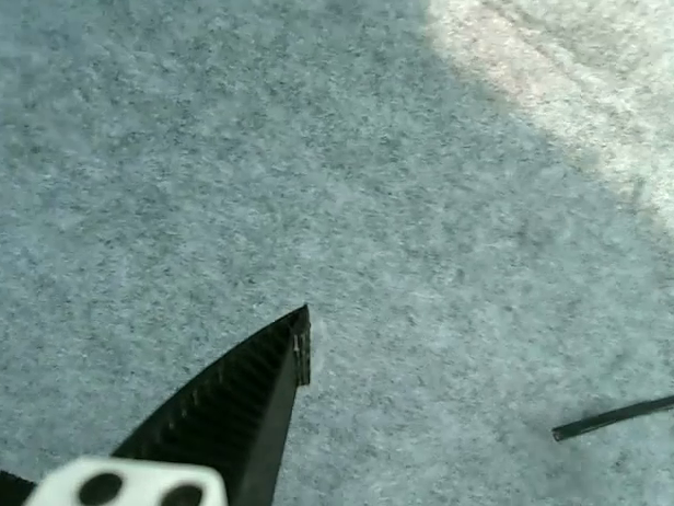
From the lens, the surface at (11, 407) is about 241 mm away.
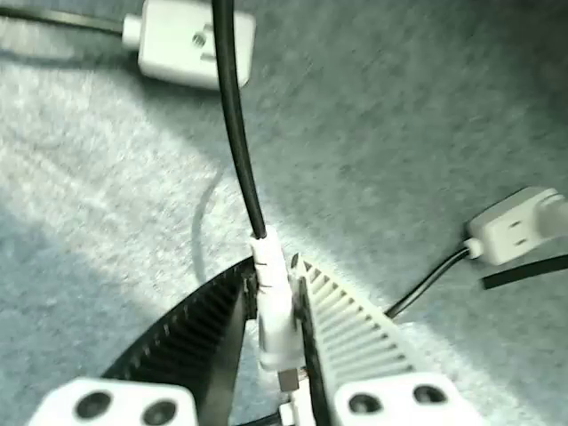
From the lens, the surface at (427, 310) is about 248 mm away.
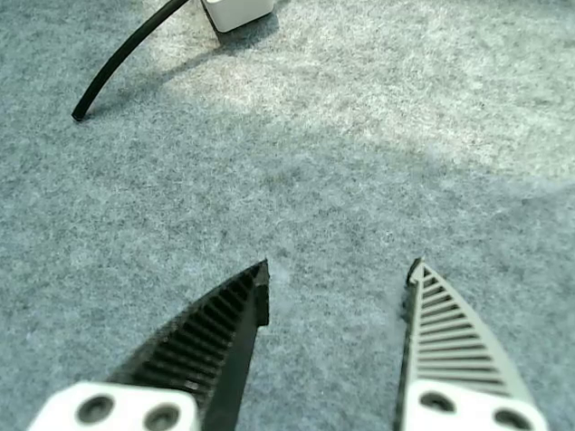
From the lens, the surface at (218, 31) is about 200 mm away.
